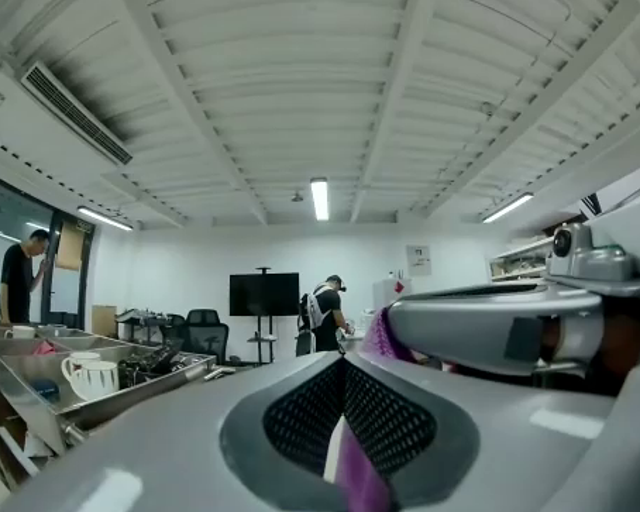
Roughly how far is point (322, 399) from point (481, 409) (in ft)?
0.21

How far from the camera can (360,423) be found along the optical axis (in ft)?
0.29

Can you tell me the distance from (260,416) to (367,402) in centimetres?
5.0

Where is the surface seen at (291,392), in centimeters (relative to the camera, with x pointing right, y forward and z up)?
(-1.1, 7.1, -5.0)

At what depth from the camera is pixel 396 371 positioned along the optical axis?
0.08 m

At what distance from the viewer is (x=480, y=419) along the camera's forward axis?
0.04 meters

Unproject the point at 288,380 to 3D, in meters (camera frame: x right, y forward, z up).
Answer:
(-0.013, 0.078, -0.049)

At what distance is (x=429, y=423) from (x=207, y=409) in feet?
0.23

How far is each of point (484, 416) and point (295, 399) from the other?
0.210ft

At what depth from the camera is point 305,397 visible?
77mm

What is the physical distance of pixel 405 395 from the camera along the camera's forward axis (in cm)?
6.3

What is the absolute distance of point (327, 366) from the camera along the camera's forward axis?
0.09 metres

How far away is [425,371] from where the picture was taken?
0.08 m

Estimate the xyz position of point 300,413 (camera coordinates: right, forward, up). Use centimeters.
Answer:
(-0.8, 7.4, -6.3)

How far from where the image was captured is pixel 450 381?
0.07 m

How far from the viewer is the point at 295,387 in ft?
0.24

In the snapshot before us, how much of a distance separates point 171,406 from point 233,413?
2.3 cm
